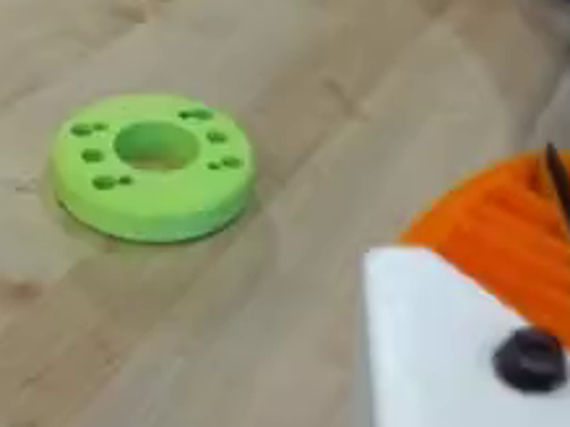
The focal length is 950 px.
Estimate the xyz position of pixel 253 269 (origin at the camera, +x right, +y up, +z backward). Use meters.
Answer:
(-0.012, -0.022, -0.391)

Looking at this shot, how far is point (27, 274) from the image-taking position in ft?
1.226

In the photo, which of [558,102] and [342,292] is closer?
[342,292]

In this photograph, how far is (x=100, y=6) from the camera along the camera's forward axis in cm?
52.7

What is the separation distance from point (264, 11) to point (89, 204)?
0.207m

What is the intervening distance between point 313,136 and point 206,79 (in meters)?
0.068

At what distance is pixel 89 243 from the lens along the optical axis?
0.391m

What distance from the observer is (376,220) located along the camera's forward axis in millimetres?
423

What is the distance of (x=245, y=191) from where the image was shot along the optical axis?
16.14 inches

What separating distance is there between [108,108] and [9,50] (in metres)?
0.091

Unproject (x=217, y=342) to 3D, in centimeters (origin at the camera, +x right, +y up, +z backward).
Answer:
(-2.5, -4.8, -36.1)

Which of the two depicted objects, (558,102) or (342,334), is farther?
(558,102)

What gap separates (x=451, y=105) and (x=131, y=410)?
251mm

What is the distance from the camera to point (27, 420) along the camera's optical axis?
1.071ft

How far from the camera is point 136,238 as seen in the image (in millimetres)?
392

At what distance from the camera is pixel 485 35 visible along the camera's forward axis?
1.834ft

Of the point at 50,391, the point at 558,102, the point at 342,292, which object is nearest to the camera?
the point at 50,391
